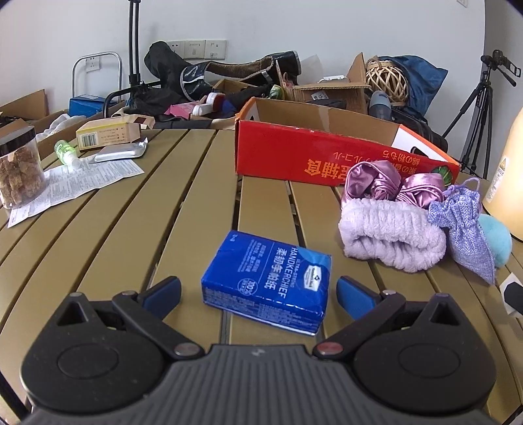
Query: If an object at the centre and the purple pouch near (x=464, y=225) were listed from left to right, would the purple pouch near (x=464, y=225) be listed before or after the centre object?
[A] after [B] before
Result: [A] after
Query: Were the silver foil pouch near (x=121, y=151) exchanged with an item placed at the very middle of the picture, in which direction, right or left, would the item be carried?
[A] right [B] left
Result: [B] left
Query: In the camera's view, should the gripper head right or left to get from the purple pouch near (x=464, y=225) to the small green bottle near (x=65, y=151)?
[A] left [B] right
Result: [A] left
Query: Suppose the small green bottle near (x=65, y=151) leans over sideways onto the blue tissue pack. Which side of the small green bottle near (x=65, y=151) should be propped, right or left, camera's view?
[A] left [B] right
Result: [B] right
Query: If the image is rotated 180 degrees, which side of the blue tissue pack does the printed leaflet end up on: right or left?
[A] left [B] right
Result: [B] right
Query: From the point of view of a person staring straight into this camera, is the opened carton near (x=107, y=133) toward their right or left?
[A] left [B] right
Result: [B] right
